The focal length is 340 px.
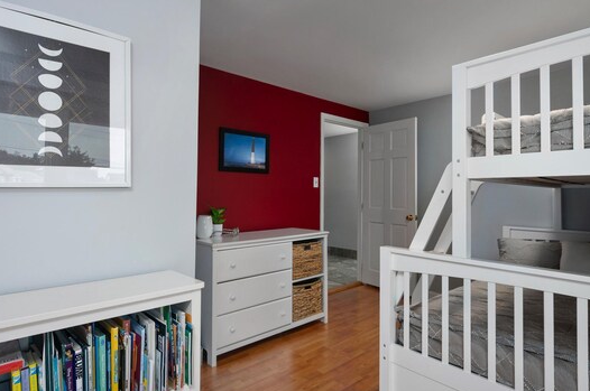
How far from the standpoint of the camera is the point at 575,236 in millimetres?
2835

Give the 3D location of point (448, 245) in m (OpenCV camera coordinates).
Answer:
(0.89, 0.29, 1.99)

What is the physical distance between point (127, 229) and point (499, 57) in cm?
180

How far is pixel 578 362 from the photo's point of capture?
4.16 ft

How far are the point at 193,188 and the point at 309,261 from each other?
149 cm

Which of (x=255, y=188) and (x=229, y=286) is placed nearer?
(x=229, y=286)

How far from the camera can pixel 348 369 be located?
2292 mm

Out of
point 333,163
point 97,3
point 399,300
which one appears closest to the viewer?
point 97,3

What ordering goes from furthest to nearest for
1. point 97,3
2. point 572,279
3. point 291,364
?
1. point 291,364
2. point 97,3
3. point 572,279

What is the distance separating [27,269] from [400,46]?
2.59 meters

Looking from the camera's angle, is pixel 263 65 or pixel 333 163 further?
pixel 333 163

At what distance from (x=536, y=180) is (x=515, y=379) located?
1126 mm

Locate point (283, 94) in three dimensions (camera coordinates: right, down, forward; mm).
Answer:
(-121, -1046, 3550)

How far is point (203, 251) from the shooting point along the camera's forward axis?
97.3 inches

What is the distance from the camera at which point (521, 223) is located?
10.3 ft

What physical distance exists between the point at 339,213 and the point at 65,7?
18.1 feet

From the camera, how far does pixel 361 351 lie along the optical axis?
2.55 metres

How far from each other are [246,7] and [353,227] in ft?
15.6

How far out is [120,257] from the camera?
156 centimetres

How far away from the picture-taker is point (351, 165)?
631cm

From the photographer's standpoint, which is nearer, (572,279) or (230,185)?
(572,279)

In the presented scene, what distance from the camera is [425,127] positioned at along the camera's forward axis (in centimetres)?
396

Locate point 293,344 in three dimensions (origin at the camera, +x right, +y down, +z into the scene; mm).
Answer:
(-12, 1165, 2694)
